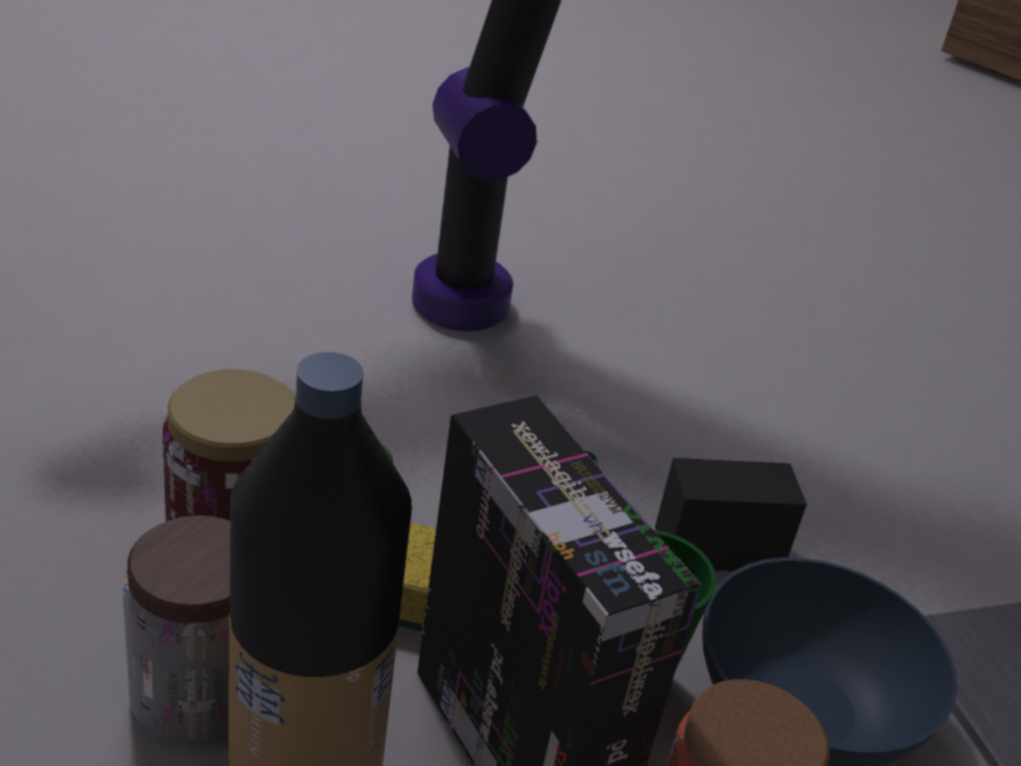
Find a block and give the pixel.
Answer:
(733, 509)

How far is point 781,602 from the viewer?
2.976 ft

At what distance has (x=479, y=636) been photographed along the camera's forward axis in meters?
0.75

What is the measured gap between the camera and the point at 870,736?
85.0 cm

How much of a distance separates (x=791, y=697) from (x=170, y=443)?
406 millimetres

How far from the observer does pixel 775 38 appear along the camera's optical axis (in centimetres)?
193.6

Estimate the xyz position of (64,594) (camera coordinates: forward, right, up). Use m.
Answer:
(0.866, -0.300, -0.142)

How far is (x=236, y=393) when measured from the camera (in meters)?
0.83

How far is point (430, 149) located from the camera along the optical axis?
58.35 inches

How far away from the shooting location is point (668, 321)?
124.7cm

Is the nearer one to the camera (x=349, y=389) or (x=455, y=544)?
(x=349, y=389)

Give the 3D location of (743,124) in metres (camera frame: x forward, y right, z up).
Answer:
(1.659, 0.299, 0.333)

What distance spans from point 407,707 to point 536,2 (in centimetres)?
55.9

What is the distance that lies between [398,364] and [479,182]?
0.570ft

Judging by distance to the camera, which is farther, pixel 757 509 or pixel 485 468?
pixel 757 509

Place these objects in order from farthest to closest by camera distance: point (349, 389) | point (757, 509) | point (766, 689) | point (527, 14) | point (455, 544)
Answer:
point (527, 14) → point (757, 509) → point (455, 544) → point (766, 689) → point (349, 389)

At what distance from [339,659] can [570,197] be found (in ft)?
2.88

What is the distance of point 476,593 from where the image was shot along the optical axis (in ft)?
2.44

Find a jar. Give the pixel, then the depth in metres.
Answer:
(179, 628), 0.723 metres
